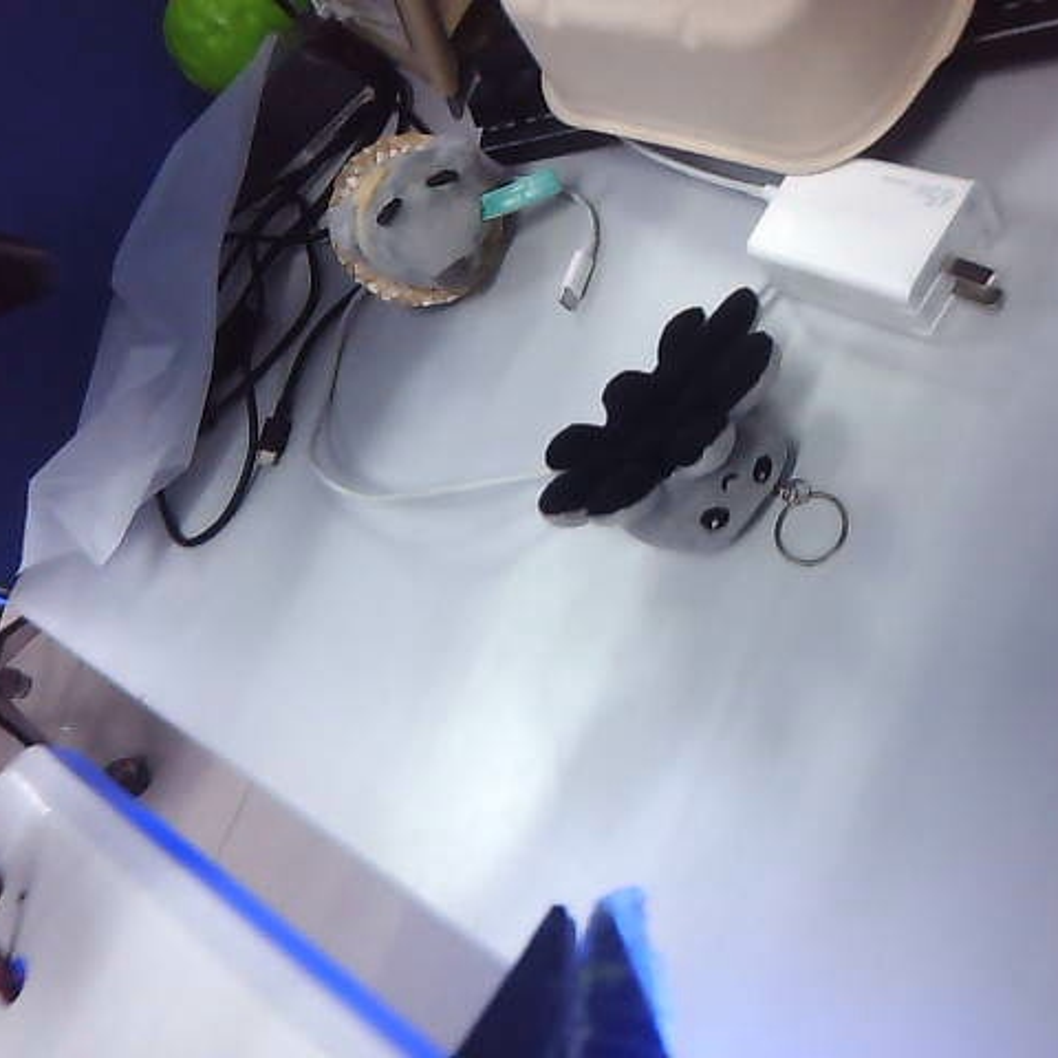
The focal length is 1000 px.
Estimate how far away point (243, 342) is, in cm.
53.5
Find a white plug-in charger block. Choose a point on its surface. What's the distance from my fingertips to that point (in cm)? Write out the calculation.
Where the fingertips would meet: pixel (578, 916), depth: about 9.6 cm
White plug-in charger block: pixel (869, 236), depth: about 31.5 cm
Forward = object depth - fingertip depth = 31.5 - 9.6 = 21.9 cm
Right of the fingertips: about 7.1 cm
Down from the fingertips: about -12.8 cm
Total distance = sqrt(forward^2 + right^2 + down^2) = sqrt(21.9^2 + 7.1^2 + (-12.8)^2) = 26.3 cm
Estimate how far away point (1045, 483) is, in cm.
29.1
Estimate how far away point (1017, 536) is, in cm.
29.0
